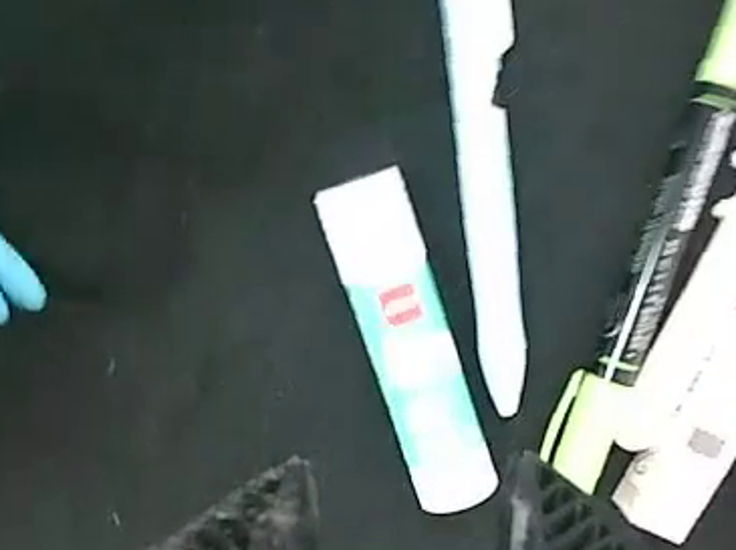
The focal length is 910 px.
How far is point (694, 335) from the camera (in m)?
0.23
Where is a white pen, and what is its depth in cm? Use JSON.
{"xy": [478, 117], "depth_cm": 21.4}
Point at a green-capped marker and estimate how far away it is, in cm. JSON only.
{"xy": [666, 240], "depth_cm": 23.0}
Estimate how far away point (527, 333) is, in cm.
23.4
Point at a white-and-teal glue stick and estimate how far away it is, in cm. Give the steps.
Position in the image: (410, 345)
Edges: (355, 181), (464, 508)
Size in the image = √((464 - 355)² + (508 - 181)²) = 345 px
Real size ≈ 8.2 cm
Distance from the camera = focal length · real size / size in the image = 910 · 8.2 / 345 = 21.6 cm
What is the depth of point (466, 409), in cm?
21.8
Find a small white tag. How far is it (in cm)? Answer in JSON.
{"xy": [714, 432], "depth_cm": 24.4}
